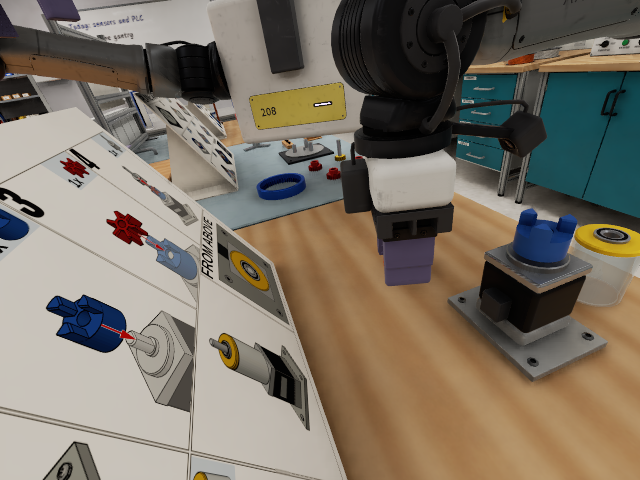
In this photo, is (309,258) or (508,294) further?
(309,258)

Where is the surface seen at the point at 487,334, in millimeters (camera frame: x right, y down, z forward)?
(171, 96, 300)

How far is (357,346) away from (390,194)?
0.193 metres

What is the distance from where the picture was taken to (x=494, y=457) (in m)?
0.220

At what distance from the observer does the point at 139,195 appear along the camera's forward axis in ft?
0.911

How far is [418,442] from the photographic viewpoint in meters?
0.235

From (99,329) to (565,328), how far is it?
385 mm

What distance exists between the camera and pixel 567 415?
0.235 metres

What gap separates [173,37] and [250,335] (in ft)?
17.487

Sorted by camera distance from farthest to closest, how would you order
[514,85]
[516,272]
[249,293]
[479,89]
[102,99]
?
[479,89] → [514,85] → [102,99] → [249,293] → [516,272]

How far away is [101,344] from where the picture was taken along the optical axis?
0.141 m

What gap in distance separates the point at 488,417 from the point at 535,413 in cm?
3.7

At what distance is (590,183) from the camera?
159.4cm

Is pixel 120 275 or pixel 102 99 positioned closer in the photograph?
pixel 120 275

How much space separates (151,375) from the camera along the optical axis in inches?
5.91

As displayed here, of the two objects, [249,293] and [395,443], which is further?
[249,293]

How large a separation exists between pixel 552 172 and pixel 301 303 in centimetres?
204.4

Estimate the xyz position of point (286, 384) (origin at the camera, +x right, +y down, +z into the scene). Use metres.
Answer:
(-0.028, 0.120, 0.244)

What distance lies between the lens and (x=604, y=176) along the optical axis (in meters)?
1.524

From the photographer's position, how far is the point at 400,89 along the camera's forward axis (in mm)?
169

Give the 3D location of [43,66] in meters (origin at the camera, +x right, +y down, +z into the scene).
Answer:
(-0.502, -0.315, 0.533)

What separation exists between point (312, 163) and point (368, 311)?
0.567 metres

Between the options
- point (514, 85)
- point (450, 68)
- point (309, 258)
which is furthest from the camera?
point (514, 85)
